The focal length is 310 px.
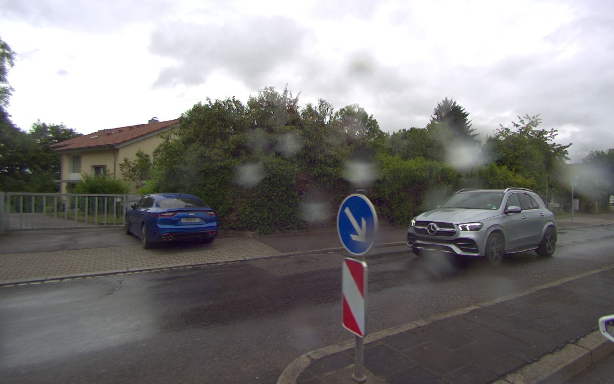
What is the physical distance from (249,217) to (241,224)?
447 mm

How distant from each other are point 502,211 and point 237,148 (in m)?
8.08

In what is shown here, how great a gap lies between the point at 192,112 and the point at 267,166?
321cm

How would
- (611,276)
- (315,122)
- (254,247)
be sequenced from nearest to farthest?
(611,276)
(254,247)
(315,122)

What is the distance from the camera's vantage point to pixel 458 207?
736 cm

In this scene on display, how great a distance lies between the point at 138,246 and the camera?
803 centimetres

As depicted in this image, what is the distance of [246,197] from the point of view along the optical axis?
1059 cm

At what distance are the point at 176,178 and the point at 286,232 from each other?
6.30 m

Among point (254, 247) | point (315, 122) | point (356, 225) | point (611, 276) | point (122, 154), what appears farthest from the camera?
point (122, 154)

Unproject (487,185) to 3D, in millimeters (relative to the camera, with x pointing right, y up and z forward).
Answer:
(10361, 497, 18305)

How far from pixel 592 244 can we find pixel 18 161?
63.2m

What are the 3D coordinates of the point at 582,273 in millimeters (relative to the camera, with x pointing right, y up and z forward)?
(4740, -1323, 5465)

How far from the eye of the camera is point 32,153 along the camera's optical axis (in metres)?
50.6

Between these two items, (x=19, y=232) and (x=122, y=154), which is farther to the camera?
(x=122, y=154)

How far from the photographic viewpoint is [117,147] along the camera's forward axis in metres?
23.8

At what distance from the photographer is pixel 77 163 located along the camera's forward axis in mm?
27217

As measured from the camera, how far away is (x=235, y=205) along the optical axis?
10744 millimetres

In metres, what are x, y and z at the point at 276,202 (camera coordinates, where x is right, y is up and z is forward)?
(-1.13, -0.27, 10.93)

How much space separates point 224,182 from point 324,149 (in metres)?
3.84

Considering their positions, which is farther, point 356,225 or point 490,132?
point 490,132

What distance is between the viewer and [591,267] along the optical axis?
612 centimetres

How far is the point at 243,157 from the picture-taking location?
35.4ft

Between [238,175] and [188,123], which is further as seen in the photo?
[188,123]
